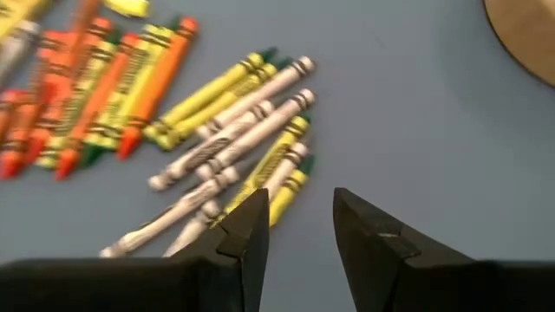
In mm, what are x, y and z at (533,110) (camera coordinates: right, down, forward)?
(156, -27, 172)

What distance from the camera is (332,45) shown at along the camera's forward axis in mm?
177

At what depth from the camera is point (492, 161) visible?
0.538 feet

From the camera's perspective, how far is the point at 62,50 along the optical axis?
163mm

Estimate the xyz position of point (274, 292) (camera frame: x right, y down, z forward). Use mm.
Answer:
(-2, 71, 146)

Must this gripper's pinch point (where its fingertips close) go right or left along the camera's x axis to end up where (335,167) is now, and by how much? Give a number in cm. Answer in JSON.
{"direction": "right", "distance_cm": 2.2}

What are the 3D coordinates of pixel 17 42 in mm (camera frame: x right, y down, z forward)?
(-151, -65, 163)

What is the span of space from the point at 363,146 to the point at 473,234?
0.251 ft

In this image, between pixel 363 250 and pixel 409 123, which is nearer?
pixel 363 250

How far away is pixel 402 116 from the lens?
0.552ft

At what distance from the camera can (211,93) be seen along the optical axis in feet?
0.531

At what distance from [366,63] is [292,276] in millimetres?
132

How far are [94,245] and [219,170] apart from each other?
7.6 centimetres

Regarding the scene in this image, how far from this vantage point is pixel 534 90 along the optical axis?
0.573ft

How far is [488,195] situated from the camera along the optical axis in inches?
6.29

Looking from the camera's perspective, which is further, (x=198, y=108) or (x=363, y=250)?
(x=198, y=108)

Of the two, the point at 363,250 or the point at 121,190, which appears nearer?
the point at 363,250

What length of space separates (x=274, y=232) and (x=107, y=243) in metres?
0.088

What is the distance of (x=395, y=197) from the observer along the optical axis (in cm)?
15.8

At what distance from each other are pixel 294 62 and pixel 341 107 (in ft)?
0.129

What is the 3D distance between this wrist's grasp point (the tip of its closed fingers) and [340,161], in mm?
60

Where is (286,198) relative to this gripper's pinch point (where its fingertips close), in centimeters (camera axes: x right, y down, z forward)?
(-0.6, 0.5, 4.2)

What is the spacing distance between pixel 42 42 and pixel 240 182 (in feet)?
0.484

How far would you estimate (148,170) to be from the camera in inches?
6.17

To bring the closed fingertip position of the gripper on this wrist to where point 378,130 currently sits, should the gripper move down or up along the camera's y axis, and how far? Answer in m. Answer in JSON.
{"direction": "up", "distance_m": 0.033}
